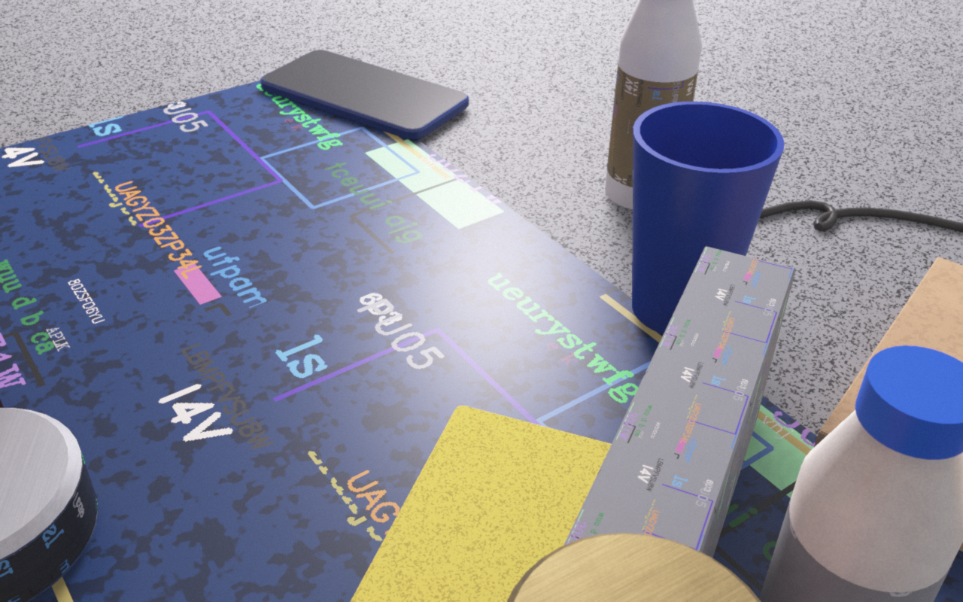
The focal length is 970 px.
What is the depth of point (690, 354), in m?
0.345
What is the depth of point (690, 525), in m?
0.284
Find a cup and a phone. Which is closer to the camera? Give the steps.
Cup: at (694, 195), depth: about 42.8 cm
Phone: at (366, 93), depth: about 68.2 cm
Compare the depths: 42.8 < 68.2
Closer: cup
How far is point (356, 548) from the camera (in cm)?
38.2
